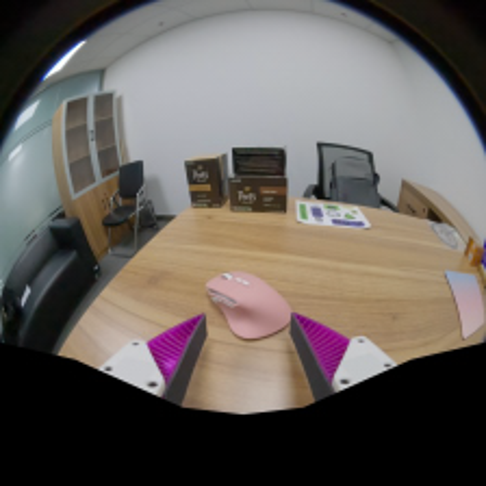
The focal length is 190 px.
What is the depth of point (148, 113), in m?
1.529
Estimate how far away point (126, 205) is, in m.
1.842
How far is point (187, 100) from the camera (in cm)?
139.6
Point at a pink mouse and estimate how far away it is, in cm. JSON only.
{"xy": [252, 309], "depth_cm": 21.3}
